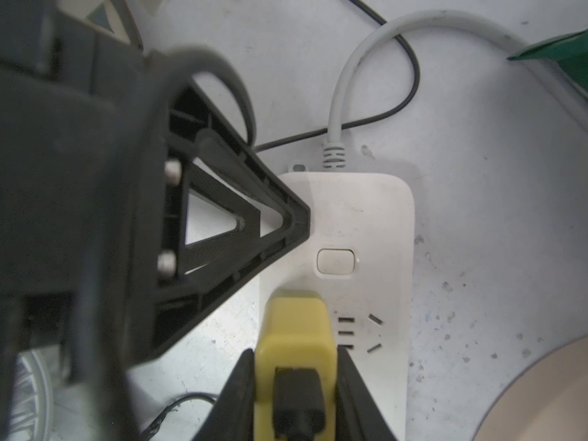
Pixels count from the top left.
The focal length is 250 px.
How far away from the viewer does the yellow plug located at x=295, y=327 sit? 8.0 cm
Camera-to-surface at x=482, y=373 range? 14.5 cm
Is it the surface at x=345, y=399 or the strip located at x=370, y=214 that's farther from the camera? the strip located at x=370, y=214
Checking: how far is the surface at x=502, y=393 from my camera right now? 14.5 cm
Taking depth into account, what's the distance between the yellow plug located at x=295, y=327 and the strip located at x=370, y=214? 6.3 cm
Compute the depth of the surface at x=338, y=349 in camera coordinates. 9.2 cm
Can you tell how far the surface at x=377, y=365 is from the camera? 11.7 cm
